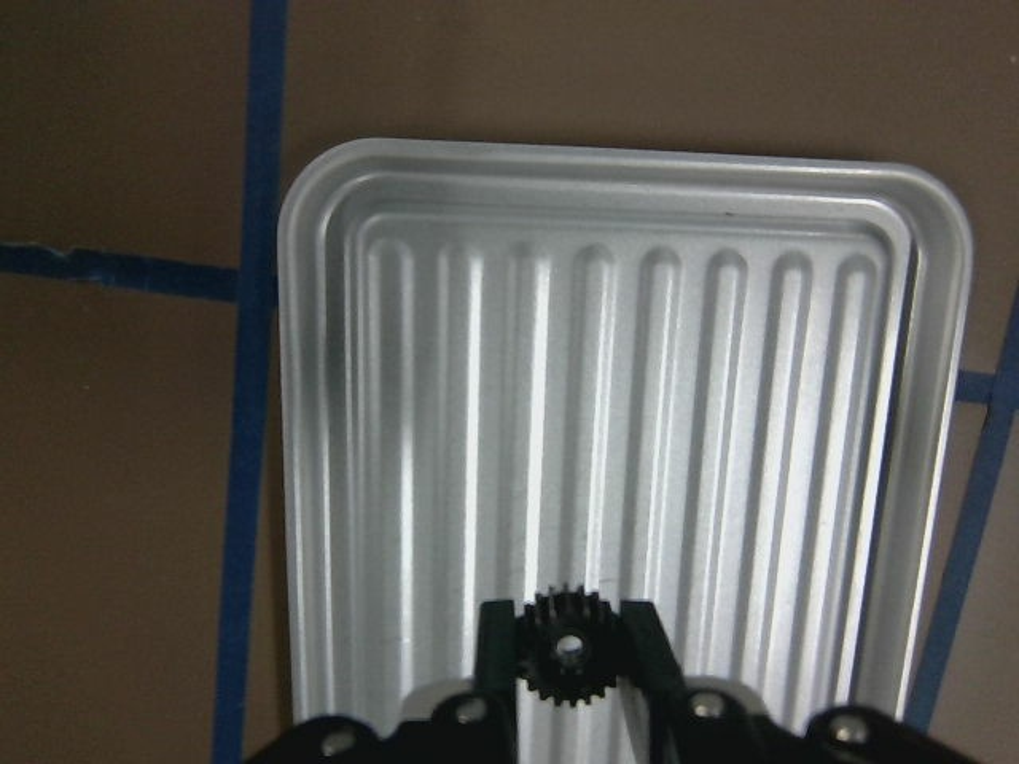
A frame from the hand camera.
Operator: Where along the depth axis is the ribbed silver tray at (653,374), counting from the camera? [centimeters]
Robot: 22.8 cm
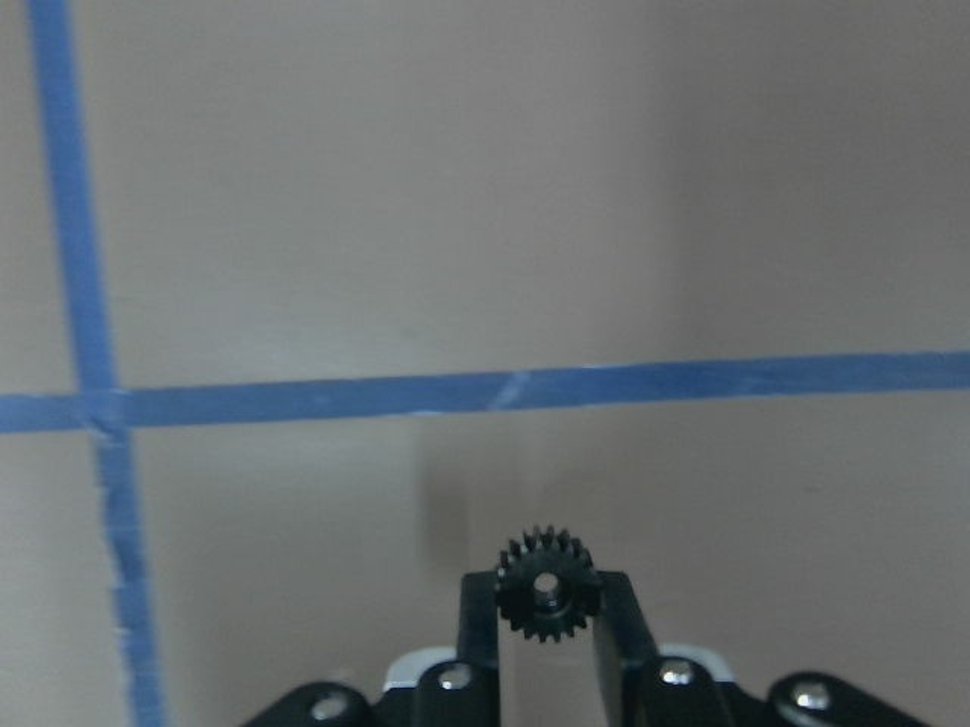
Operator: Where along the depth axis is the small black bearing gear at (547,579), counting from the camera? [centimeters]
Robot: 15.3 cm
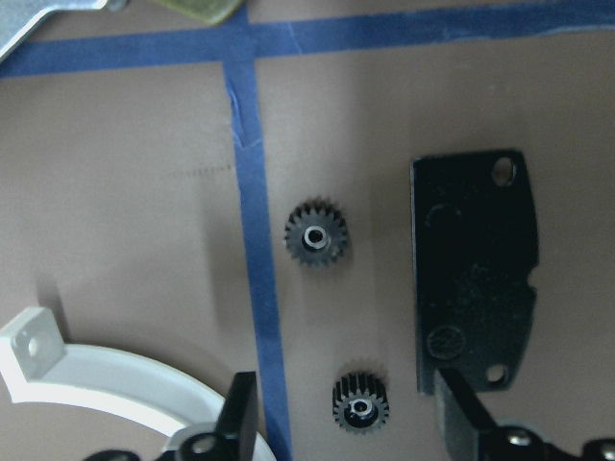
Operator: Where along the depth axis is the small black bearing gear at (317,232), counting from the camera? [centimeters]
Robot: 15.3 cm
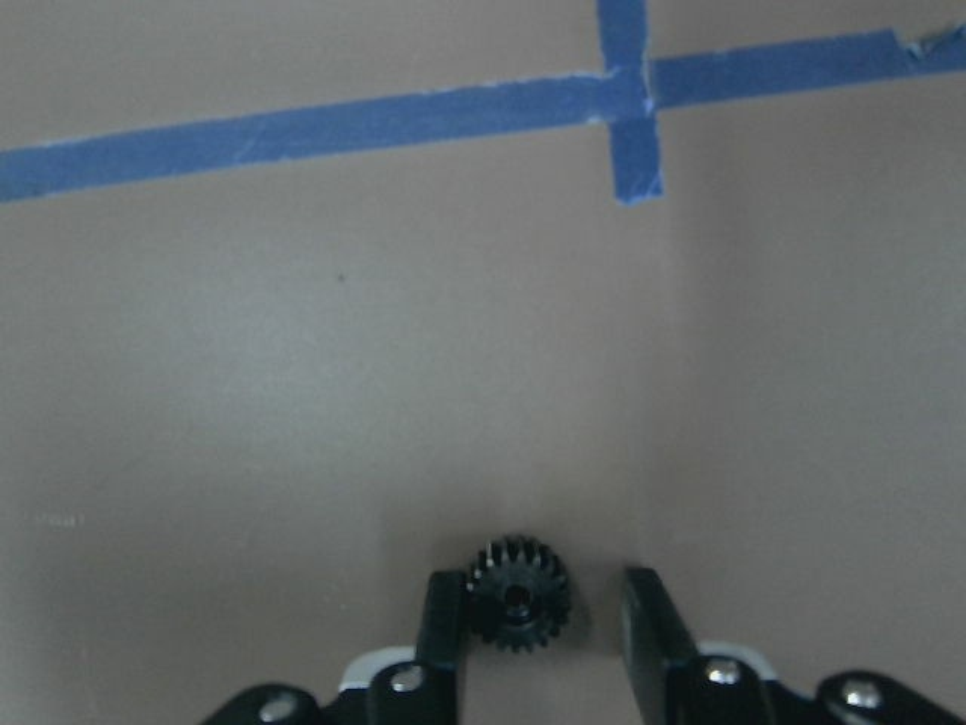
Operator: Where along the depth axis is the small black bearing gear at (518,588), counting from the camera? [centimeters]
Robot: 15.0 cm
